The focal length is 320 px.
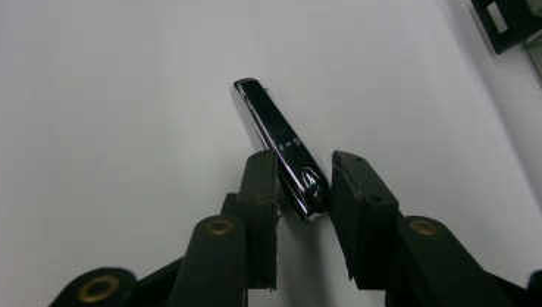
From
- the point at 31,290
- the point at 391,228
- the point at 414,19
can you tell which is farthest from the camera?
the point at 414,19

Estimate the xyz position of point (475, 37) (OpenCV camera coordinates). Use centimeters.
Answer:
(8.3, -4.7, 12.8)

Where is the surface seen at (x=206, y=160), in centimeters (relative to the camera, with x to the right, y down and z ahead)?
(-2.4, 0.3, 11.8)

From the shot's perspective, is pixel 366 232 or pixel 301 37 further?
pixel 301 37

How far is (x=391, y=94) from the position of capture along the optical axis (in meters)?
0.123

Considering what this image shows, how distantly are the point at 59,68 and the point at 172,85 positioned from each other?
0.156 ft

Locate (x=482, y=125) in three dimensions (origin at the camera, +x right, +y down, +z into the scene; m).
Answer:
(0.080, -0.011, 0.118)

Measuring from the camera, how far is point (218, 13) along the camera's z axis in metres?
0.135

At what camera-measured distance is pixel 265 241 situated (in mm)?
64

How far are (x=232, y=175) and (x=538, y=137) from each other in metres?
0.114

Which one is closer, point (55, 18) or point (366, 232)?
point (366, 232)

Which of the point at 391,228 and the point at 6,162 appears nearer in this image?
the point at 391,228

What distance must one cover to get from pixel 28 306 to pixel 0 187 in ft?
0.144

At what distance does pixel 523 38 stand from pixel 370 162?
2.76 inches

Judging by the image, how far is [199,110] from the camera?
0.404 ft

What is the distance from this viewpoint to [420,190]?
11.2 centimetres

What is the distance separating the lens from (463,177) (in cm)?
11.3

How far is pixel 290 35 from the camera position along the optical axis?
0.429 ft

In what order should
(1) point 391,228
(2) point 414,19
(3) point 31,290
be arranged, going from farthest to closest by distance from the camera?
(2) point 414,19 > (3) point 31,290 > (1) point 391,228

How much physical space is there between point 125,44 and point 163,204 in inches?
2.71

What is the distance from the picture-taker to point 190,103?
12.4 cm

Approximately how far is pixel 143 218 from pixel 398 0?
134 millimetres

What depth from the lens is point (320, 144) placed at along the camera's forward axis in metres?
0.118
